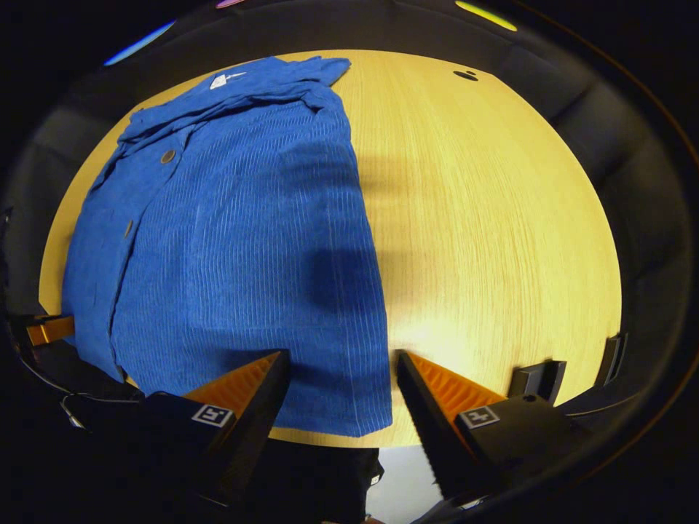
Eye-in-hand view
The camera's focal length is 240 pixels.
Question: Can you tell if the surface at (x=449, y=279) is more than 200 mm away from the camera?
Answer: nope

Question: What depth does the camera see the surface at (x=493, y=388) at? (Unit: mm)
Answer: Judging by eye, the surface at (x=493, y=388) is 125 mm from the camera.

Question: Compute the depth of the surface at (x=259, y=163) in camera coordinates. (Unit: mm)
Answer: The surface at (x=259, y=163) sits 177 mm from the camera.

